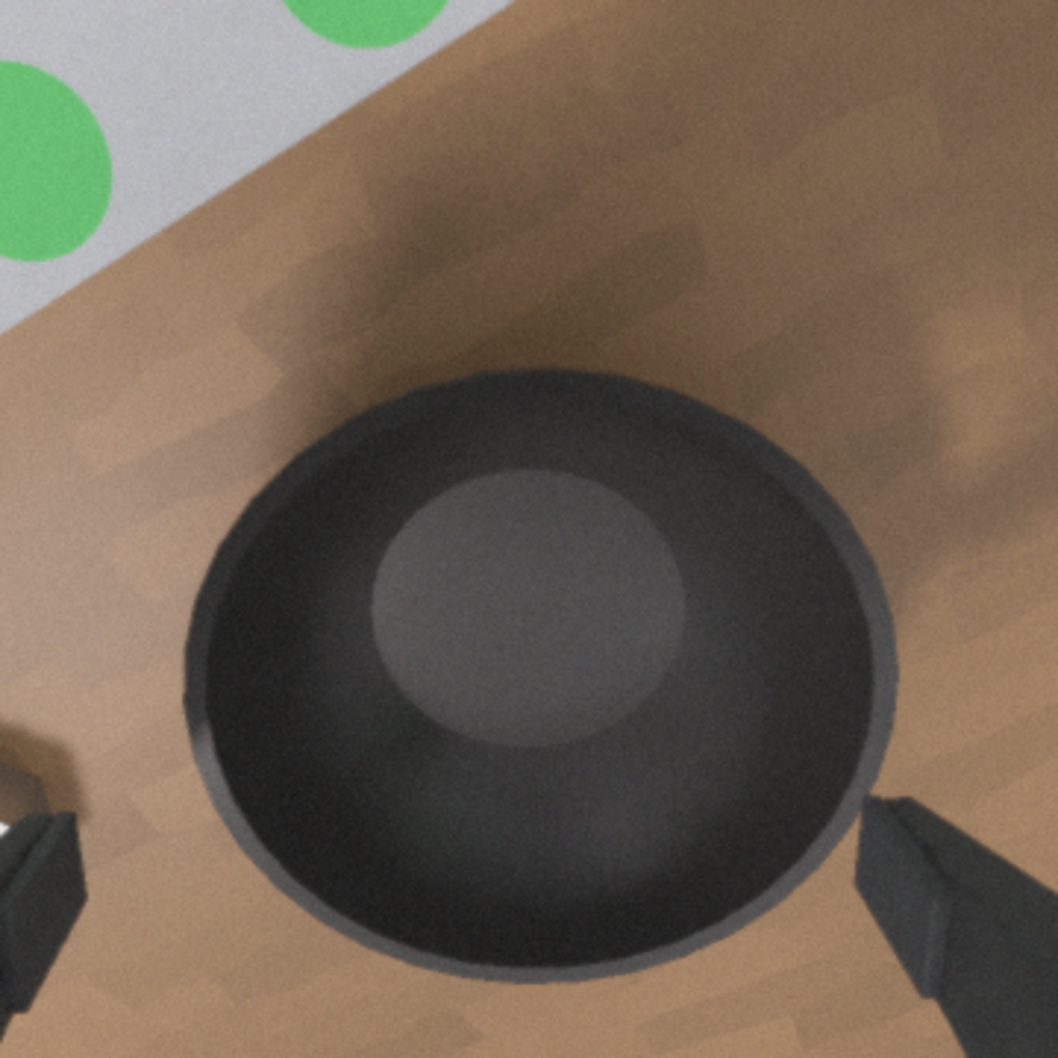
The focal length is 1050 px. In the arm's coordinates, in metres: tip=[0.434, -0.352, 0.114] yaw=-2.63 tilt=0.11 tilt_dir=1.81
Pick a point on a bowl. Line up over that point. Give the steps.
Bowl: pixel (539, 677)
Going straight down, the gripper lands at: (472, 670)
Error right in the image ≈ 0.011 m
Error up in the image ≈ -0.001 m
Image right, in the arm's axes = (cos(yaw), sin(yaw)) = (cos(-2.63), sin(-2.63)) = (-0.872, -0.490)
Image up, in the arm's axes = (-sin(yaw), cos(yaw)) = (0.490, -0.872)
Move = error right × image right + error up × image up = 0.011 × (-0.872, -0.490) + (-0.001) × (0.490, -0.872) = (-0.010, -0.005) m
Goal = tip + move = (0.434, -0.352) + (-0.010, -0.005) = (0.424, -0.357) m
Distance to move = √((-0.010)² + (-0.005)²) = 0.011 m
Lined up to begin with (within 0.02 m)? 0.011 < 0.02, so yes
